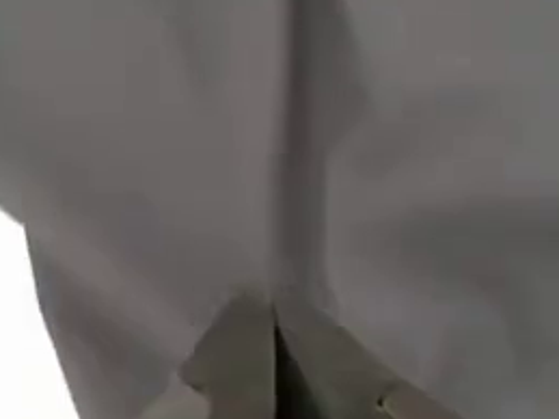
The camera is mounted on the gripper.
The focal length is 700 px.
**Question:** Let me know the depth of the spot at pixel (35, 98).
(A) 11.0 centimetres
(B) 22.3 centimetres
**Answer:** B

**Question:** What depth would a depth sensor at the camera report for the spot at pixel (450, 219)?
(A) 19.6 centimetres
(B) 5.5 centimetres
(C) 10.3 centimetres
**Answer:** A

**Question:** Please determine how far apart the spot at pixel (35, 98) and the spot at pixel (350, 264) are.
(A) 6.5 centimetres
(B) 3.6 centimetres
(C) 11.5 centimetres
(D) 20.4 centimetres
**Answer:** C

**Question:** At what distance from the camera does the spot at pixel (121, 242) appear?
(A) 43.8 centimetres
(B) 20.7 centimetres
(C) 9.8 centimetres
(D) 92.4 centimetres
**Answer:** B

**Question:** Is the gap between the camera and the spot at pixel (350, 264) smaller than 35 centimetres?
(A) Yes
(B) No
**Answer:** A

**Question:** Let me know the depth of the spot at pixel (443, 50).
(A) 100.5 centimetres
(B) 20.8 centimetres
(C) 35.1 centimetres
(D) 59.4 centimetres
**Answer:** B

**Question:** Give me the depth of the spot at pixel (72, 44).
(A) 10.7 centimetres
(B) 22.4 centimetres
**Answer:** B

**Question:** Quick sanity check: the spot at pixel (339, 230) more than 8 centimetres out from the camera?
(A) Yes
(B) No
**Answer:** A

